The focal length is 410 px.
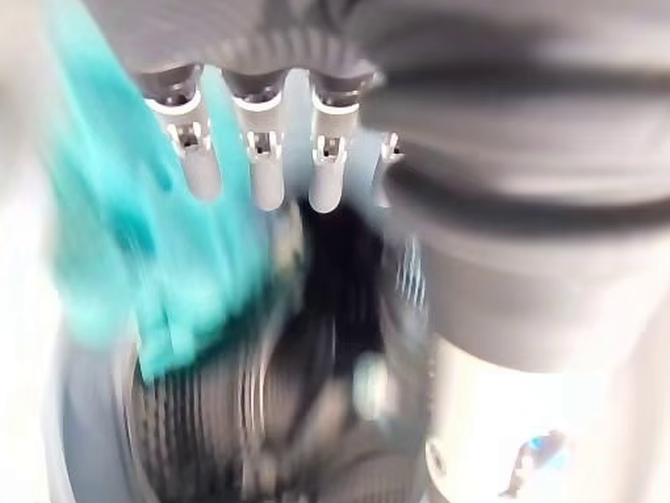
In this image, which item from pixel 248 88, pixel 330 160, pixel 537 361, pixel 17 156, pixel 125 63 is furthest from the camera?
pixel 17 156

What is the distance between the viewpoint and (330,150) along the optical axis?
0.151 m

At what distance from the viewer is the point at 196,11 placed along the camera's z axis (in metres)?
0.065

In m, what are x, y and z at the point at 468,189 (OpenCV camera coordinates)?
(0.016, -0.007, 0.051)

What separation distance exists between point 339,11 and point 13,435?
14.97 inches

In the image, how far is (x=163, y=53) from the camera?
0.075 m

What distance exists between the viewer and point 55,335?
299 mm

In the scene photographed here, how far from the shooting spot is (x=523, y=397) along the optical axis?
0.065m

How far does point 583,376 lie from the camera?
0.057 metres

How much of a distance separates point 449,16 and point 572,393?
52 mm

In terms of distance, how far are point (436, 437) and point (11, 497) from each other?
1.158ft

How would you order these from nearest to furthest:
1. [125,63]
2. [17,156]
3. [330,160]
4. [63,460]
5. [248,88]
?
1. [125,63]
2. [248,88]
3. [330,160]
4. [63,460]
5. [17,156]

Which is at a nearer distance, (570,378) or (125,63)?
(570,378)

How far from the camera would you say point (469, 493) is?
0.089 meters

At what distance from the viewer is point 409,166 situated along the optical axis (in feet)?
0.209

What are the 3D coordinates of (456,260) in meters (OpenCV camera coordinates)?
(0.017, 0.001, 0.058)

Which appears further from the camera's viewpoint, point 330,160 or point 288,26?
point 330,160

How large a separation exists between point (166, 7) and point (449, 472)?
0.344ft

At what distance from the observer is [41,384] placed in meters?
0.294

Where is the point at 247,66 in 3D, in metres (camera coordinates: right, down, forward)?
(-0.016, -0.032, 0.075)

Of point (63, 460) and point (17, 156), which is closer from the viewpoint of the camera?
point (63, 460)

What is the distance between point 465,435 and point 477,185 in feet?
0.179
